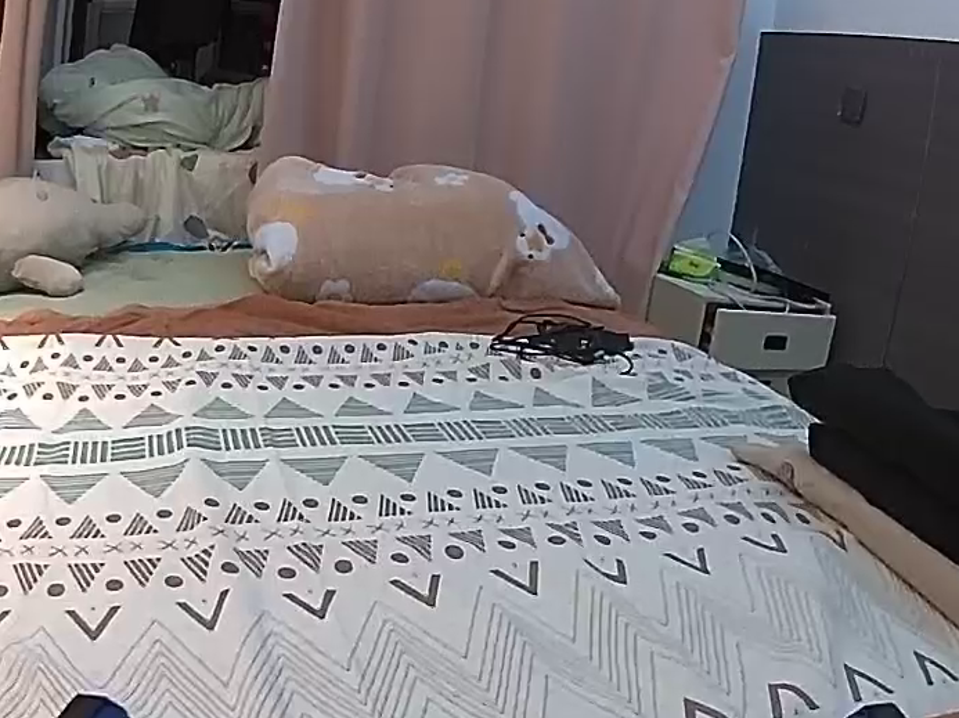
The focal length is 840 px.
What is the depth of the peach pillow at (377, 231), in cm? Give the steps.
Real span ≈ 59.4 cm
Edge pixels: (246, 228), (577, 238)
Span in pixels = √((577 − 246)² + (238 − 228)²) = 331 px
Distance from the camera = focal length × real span ÷ span in pixels = 840 × 59.4 ÷ 331 = 150.7 cm
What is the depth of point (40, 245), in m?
1.33
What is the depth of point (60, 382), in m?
0.90
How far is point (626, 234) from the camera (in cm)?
203.8
